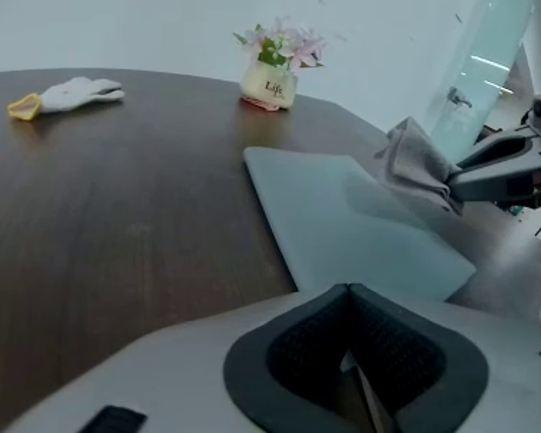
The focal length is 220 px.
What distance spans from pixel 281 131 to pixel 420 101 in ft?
3.285

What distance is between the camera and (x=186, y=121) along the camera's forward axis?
31.3cm

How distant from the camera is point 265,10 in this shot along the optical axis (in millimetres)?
481

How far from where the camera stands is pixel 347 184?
0.769 feet

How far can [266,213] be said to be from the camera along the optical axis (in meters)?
0.180

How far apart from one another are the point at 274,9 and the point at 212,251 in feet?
2.277

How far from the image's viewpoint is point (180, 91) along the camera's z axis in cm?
42.4

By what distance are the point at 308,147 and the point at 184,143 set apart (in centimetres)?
17.7

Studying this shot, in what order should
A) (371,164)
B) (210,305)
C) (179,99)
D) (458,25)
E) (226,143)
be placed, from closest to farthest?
(210,305) < (226,143) < (371,164) < (179,99) < (458,25)

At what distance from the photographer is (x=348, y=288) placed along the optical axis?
102mm

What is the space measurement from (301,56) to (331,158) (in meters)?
0.235

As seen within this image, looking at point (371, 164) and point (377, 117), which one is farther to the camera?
point (377, 117)

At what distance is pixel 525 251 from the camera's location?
203 millimetres

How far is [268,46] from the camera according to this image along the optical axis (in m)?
0.356

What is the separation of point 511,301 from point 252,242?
26.1cm

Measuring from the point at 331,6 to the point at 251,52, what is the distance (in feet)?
1.409

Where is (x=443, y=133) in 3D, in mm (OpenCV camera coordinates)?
(996, -483, 937)

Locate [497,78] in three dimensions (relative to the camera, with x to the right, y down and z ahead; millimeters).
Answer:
(1529, -966, 773)

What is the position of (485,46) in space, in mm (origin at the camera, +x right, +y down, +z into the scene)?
(1319, -1113, 675)

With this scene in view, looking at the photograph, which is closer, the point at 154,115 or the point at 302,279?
the point at 302,279

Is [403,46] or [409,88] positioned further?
[409,88]

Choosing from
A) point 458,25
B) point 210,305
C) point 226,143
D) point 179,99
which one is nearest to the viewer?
point 210,305

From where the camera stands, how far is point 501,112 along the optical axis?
1935 millimetres
